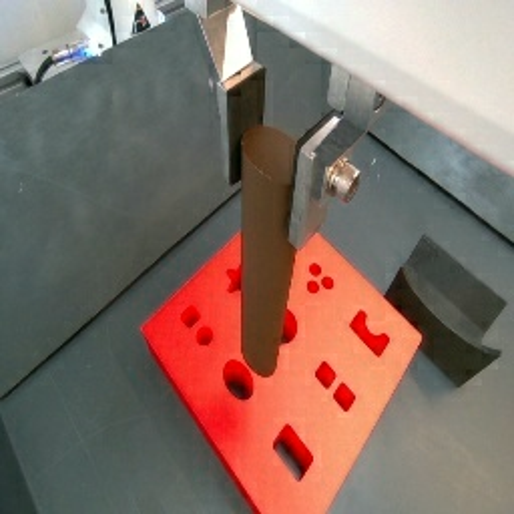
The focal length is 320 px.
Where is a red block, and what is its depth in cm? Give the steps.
Position in the image: (290, 440)
Opposite edges: (210, 440), (372, 287)
Span in pixels = √((372 − 210)² + (440 − 287)²) = 223 px
Actual span ≈ 23.0 cm
Depth = focal length × actual span ÷ span in pixels = 320 × 23.0 ÷ 223 = 33.0 cm
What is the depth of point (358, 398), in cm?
32.3
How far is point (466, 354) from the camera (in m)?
0.35
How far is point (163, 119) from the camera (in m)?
0.44
